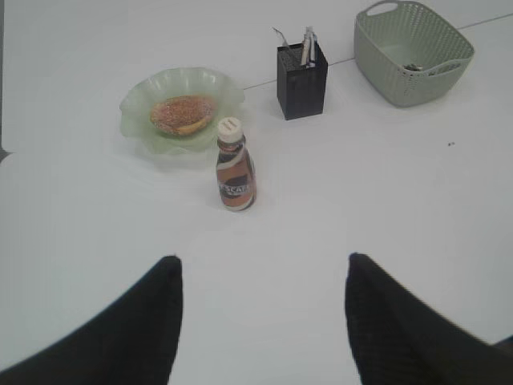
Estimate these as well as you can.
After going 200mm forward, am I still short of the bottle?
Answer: yes
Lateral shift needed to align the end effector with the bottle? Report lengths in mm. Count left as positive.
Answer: 33
